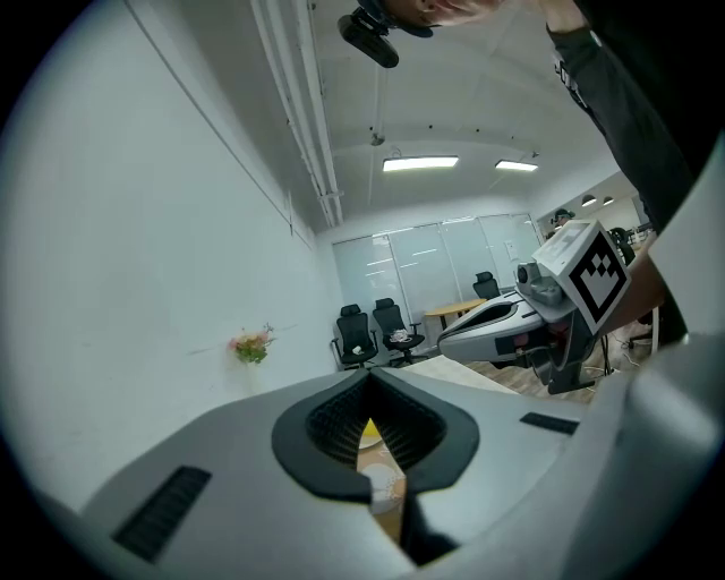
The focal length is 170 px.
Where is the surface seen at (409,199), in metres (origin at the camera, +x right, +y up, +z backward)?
(0.901, 1.725, -3.128)

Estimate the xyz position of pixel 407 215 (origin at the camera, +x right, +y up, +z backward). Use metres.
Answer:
(0.831, 1.368, -3.109)

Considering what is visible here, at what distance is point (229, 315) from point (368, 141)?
2.900 m

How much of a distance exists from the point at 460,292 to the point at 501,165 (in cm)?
242.0

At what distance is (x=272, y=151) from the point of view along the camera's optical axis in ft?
4.600

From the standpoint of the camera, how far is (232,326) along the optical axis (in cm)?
62.1

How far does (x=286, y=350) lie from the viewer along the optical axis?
1039 mm

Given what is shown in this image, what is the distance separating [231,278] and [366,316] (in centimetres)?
219.7

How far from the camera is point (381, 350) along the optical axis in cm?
274.9

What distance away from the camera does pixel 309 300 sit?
187.0 centimetres

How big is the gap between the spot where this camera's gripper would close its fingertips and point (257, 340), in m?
0.697

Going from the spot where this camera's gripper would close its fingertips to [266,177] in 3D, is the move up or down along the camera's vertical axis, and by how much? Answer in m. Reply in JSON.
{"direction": "up", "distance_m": 1.013}

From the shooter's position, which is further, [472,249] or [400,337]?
[472,249]

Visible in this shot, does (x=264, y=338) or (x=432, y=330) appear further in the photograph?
(x=432, y=330)

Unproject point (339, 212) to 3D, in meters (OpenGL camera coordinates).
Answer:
(-0.409, 1.207, -2.634)

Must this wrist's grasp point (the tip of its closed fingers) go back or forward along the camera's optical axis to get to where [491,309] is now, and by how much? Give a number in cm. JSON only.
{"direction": "forward", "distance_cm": 5.2}

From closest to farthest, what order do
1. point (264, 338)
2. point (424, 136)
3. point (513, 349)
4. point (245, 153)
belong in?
point (513, 349) → point (264, 338) → point (245, 153) → point (424, 136)

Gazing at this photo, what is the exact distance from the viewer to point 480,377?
1.548ft

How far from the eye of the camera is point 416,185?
10.220 ft

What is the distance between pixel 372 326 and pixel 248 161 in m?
2.694

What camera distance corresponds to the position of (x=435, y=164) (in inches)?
80.19

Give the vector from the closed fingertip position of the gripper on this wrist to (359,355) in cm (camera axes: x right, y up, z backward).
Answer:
(-7.4, -92.7, -220.1)

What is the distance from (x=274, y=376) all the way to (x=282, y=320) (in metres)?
0.409

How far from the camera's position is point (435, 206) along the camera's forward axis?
3141 mm

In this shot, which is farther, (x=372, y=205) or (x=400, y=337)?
(x=372, y=205)

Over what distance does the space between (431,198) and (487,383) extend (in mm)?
3580

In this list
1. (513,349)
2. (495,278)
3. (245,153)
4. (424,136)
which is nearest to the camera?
(513,349)
